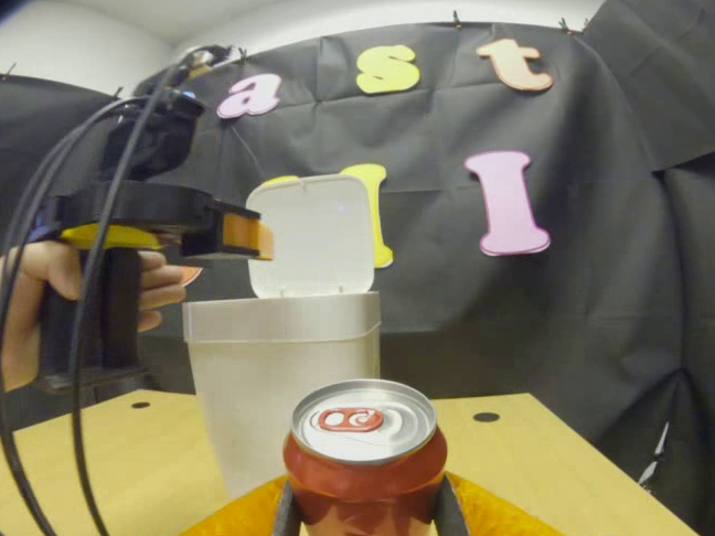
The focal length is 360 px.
Input: What depth does the camera see the red pop can seen at 364,422 at?
Output: ~10.5 cm.
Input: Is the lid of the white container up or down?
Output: The lid is up, so the container is open.
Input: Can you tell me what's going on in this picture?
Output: A gripper holds a red drink can in front of a white bin on a wooden table, while a hand at the left holds another gripper device and colourful letters hang on a black cloth behind.
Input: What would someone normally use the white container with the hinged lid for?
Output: Holding rubbish
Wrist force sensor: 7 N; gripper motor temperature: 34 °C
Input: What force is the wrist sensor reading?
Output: 7 N
Input: Which object, the wooden table seen at 550,467 or the surface at 629,256, has more distance to the camera?
Output: The surface at 629,256.
Input: Which object, the bin seen at 268,377 or the surface at 390,130, has more distance to the camera?
Output: The surface at 390,130.
